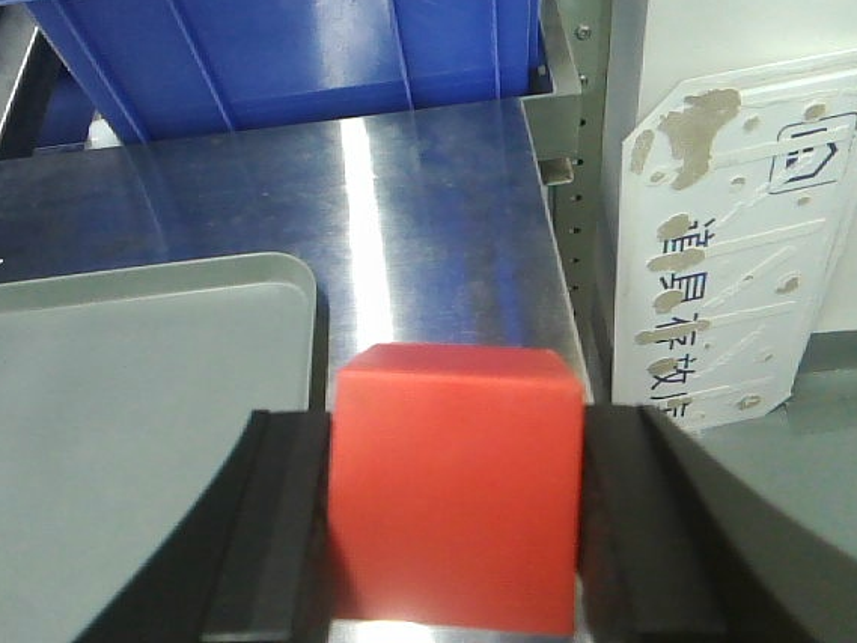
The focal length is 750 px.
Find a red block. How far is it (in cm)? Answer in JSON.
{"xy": [457, 440], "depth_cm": 9.8}
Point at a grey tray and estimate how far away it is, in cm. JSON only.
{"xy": [118, 380], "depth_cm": 39.0}
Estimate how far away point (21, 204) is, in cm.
50.4
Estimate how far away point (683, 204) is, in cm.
86.6
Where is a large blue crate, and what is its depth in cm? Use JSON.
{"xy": [259, 24], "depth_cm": 48.4}
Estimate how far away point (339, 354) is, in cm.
39.1
